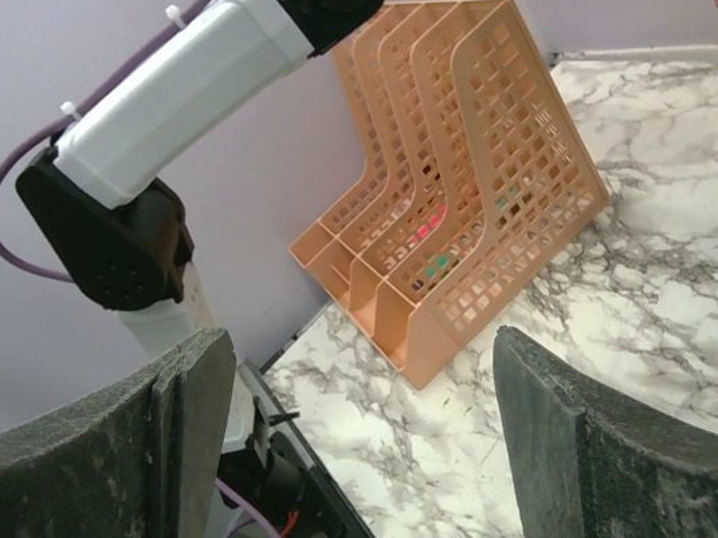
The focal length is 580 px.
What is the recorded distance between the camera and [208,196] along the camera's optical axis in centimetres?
81.9

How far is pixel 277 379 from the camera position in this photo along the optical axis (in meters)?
0.844

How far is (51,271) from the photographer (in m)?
0.735

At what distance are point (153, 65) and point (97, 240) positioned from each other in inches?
5.05

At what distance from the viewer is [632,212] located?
2.106 feet

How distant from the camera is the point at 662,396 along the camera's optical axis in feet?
1.596

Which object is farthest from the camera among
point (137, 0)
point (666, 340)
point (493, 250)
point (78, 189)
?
point (137, 0)

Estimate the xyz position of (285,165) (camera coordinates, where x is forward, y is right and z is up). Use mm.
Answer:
(855, -107, 151)

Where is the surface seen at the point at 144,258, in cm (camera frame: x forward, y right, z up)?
(41.2, -14.9, 0.8)

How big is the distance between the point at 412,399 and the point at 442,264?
0.551 ft

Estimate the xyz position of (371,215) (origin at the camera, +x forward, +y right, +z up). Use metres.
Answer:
(0.828, 0.018, 0.076)

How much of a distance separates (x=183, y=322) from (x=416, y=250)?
311 mm

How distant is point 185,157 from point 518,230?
1.470 feet

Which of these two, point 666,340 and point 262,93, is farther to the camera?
point 262,93

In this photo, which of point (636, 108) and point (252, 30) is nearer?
point (252, 30)

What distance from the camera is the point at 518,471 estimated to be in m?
0.121

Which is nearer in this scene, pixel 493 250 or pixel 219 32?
pixel 219 32

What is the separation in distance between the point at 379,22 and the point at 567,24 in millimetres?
380

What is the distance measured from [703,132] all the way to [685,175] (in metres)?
0.071

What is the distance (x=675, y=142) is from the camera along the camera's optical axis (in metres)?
0.672

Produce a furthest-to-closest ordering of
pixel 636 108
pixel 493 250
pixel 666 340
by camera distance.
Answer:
pixel 636 108
pixel 493 250
pixel 666 340

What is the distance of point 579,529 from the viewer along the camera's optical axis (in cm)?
8.4

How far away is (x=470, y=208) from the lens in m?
0.698
